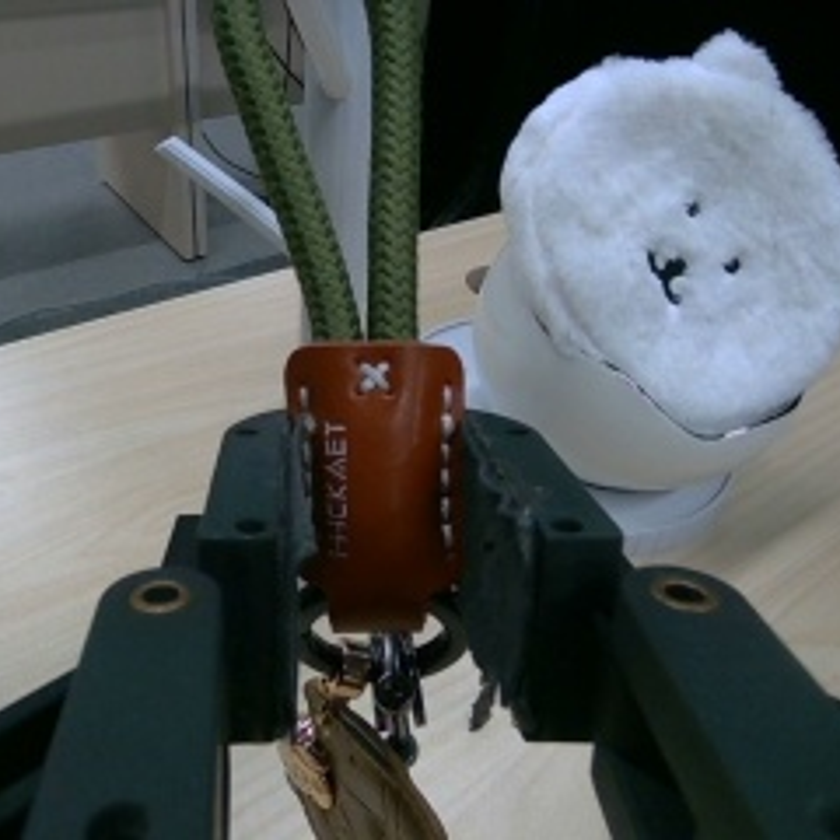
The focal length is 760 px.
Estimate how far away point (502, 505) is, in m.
0.082
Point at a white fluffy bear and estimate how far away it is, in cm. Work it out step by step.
Position in the image: (684, 253)
Edges: (561, 85), (811, 379)
Size in pixels = √((811 - 561)² + (379 - 85)²) = 386 px
True size ≈ 14.4 cm
Distance from the camera = focal length · true size / size in pixels = 760 · 14.4 / 386 = 28.4 cm
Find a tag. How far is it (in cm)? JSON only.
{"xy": [358, 743], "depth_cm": 9.4}
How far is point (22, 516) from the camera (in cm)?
32.3
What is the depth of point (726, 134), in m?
0.276
